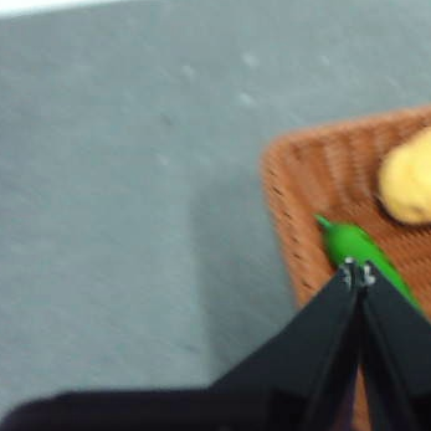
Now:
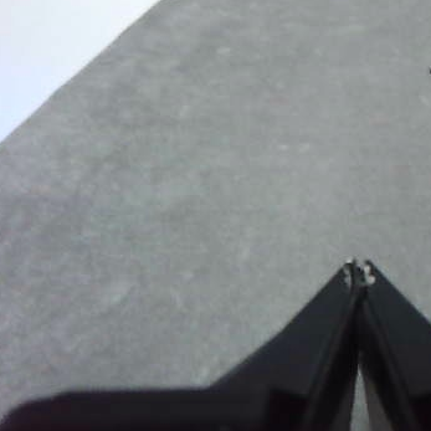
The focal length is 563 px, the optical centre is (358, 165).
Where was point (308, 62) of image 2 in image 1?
[34, 127]
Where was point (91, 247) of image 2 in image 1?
out of view
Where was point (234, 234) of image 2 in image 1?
out of view
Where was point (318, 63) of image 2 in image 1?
[45, 128]
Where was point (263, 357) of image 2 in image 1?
on the gripper
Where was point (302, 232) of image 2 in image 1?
[49, 352]
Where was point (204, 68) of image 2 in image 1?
out of view
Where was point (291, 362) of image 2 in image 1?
on the gripper
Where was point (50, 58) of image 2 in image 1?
out of view
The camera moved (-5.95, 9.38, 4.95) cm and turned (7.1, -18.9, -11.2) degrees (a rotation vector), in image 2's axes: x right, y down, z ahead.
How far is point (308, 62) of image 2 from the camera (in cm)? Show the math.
Same point in image 1: (34, 127)
Lens distortion: small
Corrected for the turn = (34, 127) rotated by (-7.1, 18.9, 11.2) degrees = (254, 159)
Parallax in y = 159 - 62 = 97 px
Pixels from centre = 159 - 165 = -6 px
Depth = (focal length * move down - pixels from centre * move ahead) / parallax = (563 * 9.38 - (-6) * 4.95) / 97 = (5280.94 - (-29.7)) / 97 = 5310.64 / 97 = 54.7 cm
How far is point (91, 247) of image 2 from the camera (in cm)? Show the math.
Same point in image 1: out of view, so can't triangulate
Depth by eye: about 33.2 cm
